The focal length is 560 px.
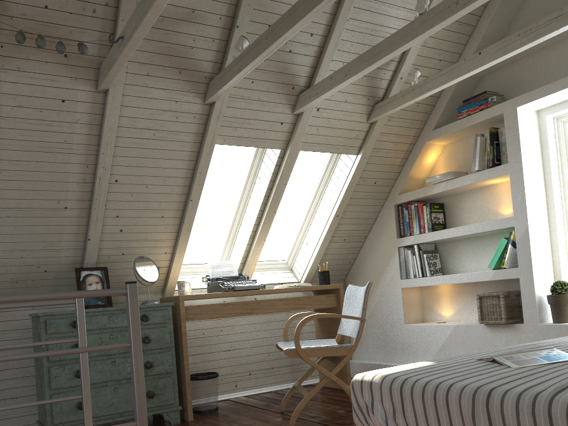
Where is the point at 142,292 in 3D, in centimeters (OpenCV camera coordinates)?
(-102, 57, 394)

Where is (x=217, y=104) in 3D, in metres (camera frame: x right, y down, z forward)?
(-0.38, -0.61, 3.27)

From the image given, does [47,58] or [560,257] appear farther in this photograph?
[560,257]

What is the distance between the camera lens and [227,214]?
13.8 ft

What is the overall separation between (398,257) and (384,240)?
0.67 feet

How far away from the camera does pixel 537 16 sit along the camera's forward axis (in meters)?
3.70

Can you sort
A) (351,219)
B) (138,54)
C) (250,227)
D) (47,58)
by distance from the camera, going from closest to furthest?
(47,58), (138,54), (250,227), (351,219)

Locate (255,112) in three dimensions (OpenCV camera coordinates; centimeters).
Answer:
(-17, -60, 347)

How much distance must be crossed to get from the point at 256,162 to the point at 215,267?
0.82 meters

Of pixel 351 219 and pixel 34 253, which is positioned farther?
pixel 351 219

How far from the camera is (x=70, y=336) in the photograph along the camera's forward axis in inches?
123

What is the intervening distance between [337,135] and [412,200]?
869 millimetres

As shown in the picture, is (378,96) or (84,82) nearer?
(84,82)

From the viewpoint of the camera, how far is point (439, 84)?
338cm

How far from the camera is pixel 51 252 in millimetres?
3408

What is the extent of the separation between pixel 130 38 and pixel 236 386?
2.73 metres

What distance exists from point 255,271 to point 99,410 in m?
1.82

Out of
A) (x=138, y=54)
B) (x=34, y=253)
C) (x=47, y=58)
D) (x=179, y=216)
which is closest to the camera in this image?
(x=47, y=58)

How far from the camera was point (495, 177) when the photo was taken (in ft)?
12.0

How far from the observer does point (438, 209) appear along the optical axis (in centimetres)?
420

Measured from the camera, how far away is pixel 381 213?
4.55 metres

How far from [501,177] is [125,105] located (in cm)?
235

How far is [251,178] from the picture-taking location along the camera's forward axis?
158 inches
